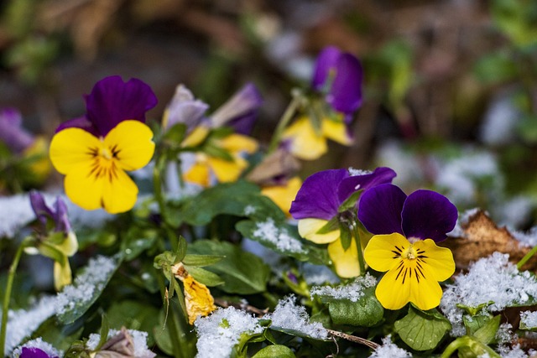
In reality, the pansy flower at column 106, row 145 is 2.9 centimeters wide.
End to end, the pansy leaf at column 282, row 240 spans about 2.9 centimeters.
distance from the pansy leaf at column 282, row 240 to the pansy flower at column 106, row 145 is roughly 6.0 centimeters
Measured end to end, the pansy flower at column 106, row 145 is approximately 4.0 centimeters.
